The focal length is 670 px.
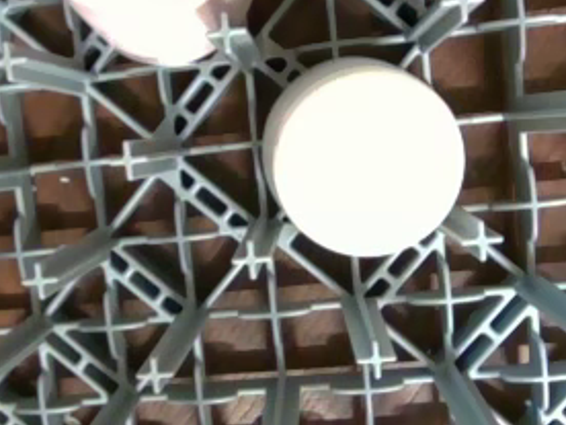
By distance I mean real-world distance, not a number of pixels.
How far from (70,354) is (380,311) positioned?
14.8cm

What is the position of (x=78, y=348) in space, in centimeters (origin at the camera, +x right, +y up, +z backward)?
(-9.7, -6.4, -30.9)

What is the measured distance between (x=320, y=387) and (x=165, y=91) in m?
0.15

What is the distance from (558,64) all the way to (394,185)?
0.498ft

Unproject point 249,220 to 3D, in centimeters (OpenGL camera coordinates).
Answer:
(-1.6, -0.4, -30.1)

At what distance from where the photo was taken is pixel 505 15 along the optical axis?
0.29 metres

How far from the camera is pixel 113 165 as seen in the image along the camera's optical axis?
307mm

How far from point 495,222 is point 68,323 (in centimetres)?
20.2

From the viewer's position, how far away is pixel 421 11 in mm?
287

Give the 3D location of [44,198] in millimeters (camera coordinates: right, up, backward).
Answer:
(-116, 7, -315)

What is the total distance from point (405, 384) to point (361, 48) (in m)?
0.15

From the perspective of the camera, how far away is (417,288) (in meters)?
0.31

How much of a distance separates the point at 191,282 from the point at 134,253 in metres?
0.03

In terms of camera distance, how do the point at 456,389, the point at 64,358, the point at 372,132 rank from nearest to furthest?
the point at 372,132, the point at 456,389, the point at 64,358

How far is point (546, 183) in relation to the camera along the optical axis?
303mm

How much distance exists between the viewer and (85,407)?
316 mm

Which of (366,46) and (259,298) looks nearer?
(366,46)

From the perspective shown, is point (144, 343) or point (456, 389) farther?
point (144, 343)

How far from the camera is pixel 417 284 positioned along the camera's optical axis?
30.8 cm

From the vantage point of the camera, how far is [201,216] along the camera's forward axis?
0.31 metres

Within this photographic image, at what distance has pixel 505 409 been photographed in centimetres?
31.5

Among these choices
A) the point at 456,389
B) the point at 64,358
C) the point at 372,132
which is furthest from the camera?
the point at 64,358
